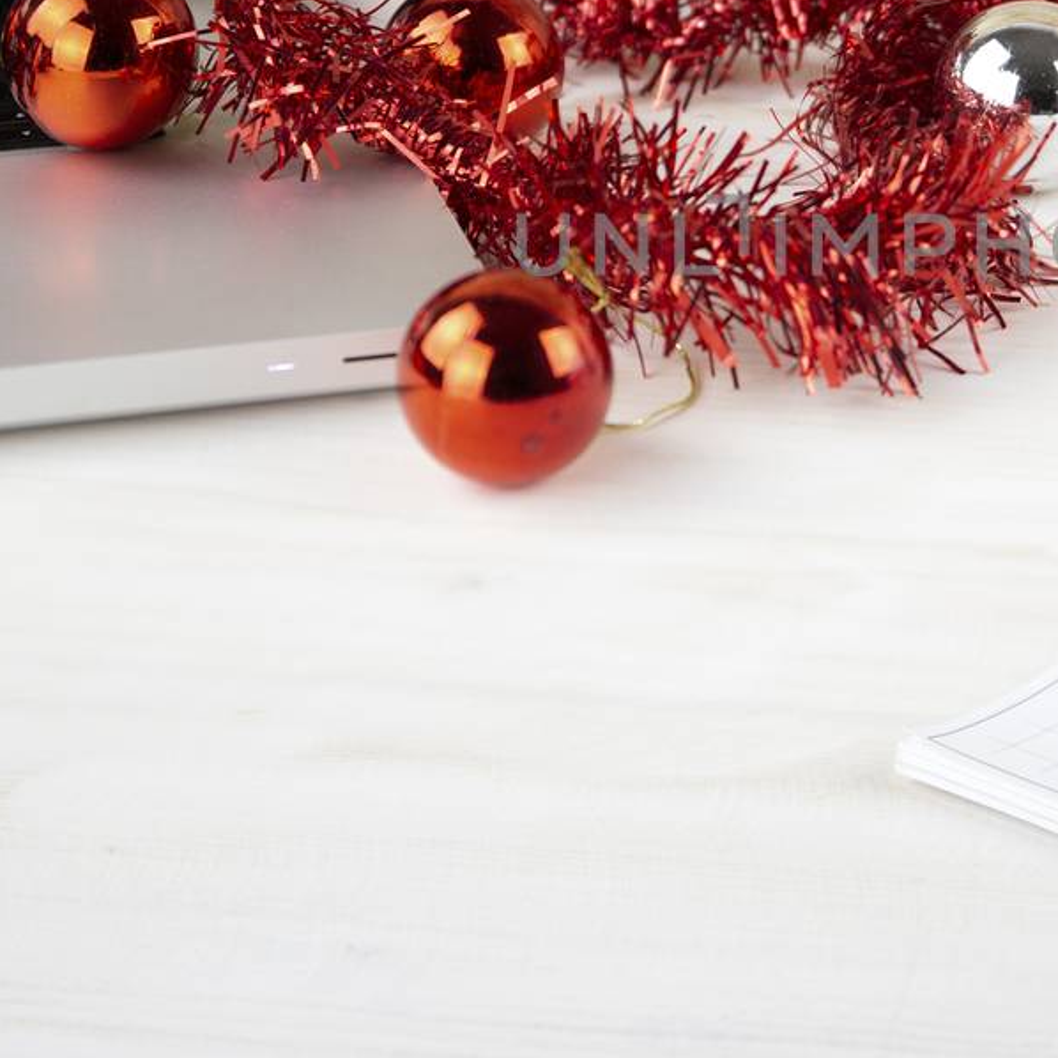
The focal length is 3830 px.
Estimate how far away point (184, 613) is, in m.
0.63
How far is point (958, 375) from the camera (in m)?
0.70
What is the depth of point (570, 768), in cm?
59.2
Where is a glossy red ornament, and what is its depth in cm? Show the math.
Position in the image: (505, 377)
Opposite edges: (448, 283), (563, 466)
Size in the image = √((563 - 448)² + (466 - 283)²) = 216 px
Physical size ≈ 3.6 cm
Depth = focal length · physical size / size in the image = 3830 · 3.6 / 216 = 63.8 cm
